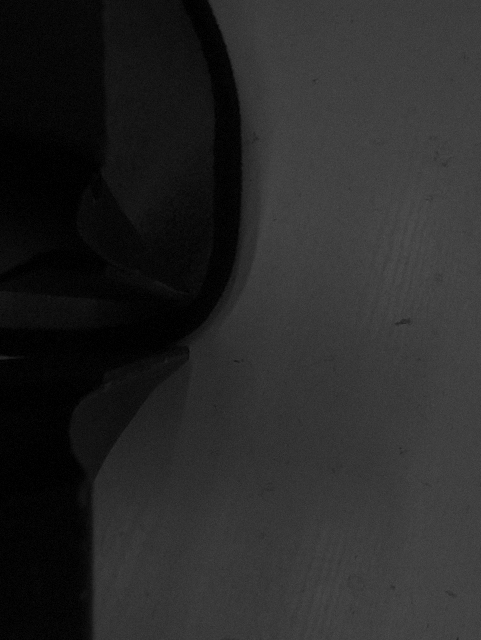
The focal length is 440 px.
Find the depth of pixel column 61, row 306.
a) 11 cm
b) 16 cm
b
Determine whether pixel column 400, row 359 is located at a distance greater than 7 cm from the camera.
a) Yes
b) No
a
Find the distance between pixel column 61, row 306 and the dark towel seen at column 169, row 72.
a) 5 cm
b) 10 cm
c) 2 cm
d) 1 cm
b
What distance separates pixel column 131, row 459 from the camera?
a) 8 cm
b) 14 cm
b
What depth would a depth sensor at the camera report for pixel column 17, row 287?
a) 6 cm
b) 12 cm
b
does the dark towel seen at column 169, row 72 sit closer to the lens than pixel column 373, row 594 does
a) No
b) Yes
a
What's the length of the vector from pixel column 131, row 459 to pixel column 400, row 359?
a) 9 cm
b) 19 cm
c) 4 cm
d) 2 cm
a
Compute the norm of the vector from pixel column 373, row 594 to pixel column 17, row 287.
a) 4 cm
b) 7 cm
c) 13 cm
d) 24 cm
c
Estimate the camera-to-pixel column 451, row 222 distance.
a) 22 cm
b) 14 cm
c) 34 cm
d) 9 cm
b
